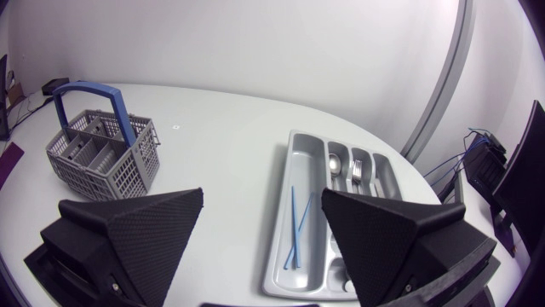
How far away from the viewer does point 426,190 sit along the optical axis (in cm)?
44.4

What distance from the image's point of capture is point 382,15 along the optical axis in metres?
0.489

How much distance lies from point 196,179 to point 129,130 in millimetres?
174

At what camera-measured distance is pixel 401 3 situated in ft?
1.435

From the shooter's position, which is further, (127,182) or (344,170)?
(344,170)

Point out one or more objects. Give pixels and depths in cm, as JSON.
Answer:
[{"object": "spoon", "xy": [335, 162], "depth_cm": 44.9}, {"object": "fork", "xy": [358, 173], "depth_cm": 44.4}]

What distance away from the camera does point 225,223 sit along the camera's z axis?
309 mm

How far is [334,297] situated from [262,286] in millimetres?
105

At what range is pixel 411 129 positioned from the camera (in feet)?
2.496

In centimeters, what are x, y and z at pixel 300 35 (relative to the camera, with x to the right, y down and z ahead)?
(12.1, -37.0, 58.3)

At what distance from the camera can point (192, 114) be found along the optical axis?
0.556 m

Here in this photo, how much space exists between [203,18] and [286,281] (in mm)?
761

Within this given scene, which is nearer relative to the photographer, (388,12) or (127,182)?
(127,182)

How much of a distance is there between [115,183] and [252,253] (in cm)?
23.7

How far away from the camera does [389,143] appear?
32.60 inches

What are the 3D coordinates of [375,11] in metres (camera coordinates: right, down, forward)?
(0.397, -0.471, 0.486)

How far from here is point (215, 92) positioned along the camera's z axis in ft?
2.271

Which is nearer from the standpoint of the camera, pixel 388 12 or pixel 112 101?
pixel 112 101
